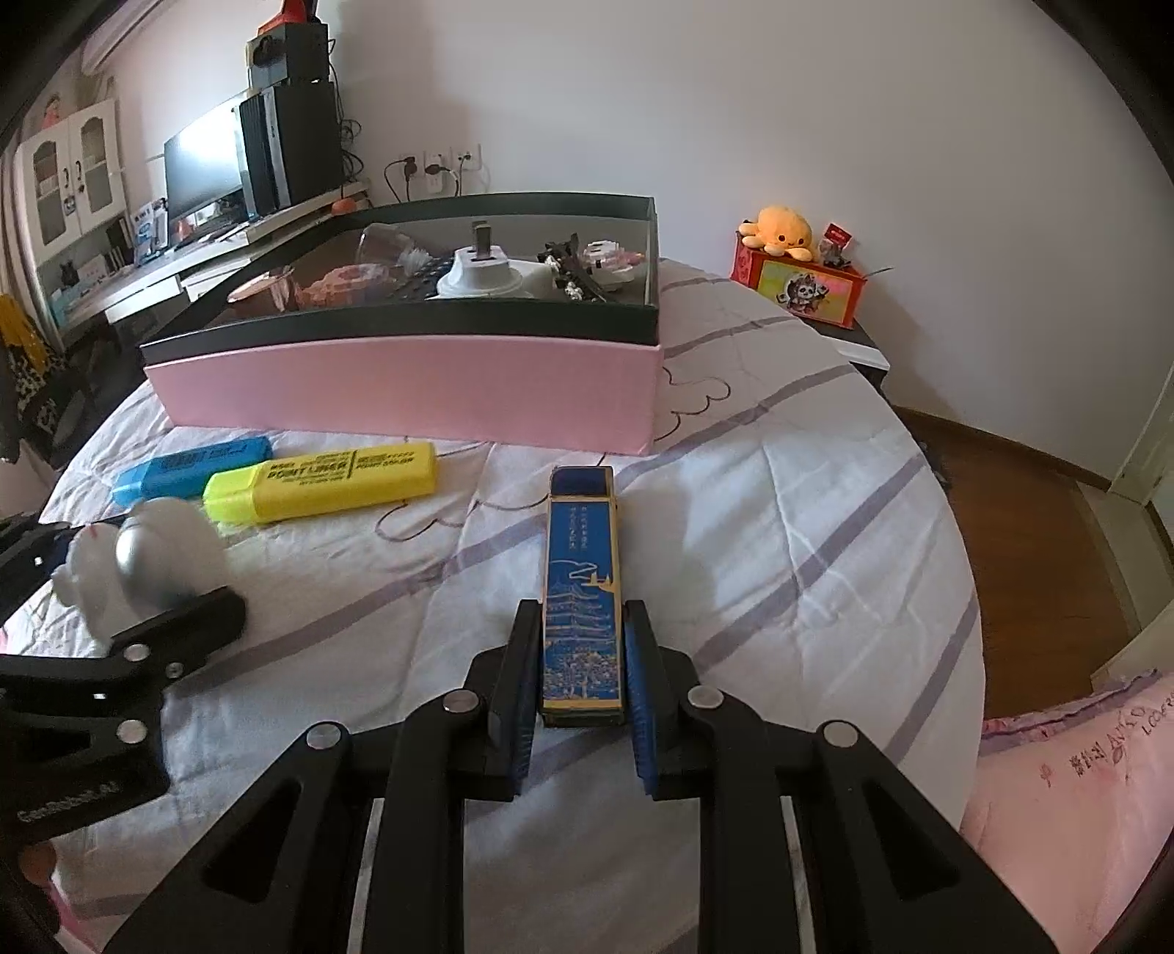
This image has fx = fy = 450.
<question>Tell me which is smaller in real life, the orange plush or the blue box near (580, 594).</question>
<answer>The blue box.</answer>
<question>Which way, closer to the camera or farther from it, must the orange plush be carried to arrive at the blue box near (580, 594)?</question>
<answer>Closer.</answer>
<question>What horizontal direction, left or right, takes the orange plush to the blue box near (580, 594) in this picture?</question>
<answer>Left.</answer>
<question>Toward the orange plush in the image: is the blue box near (580, 594) moved up or down?</question>
<answer>Up.</answer>
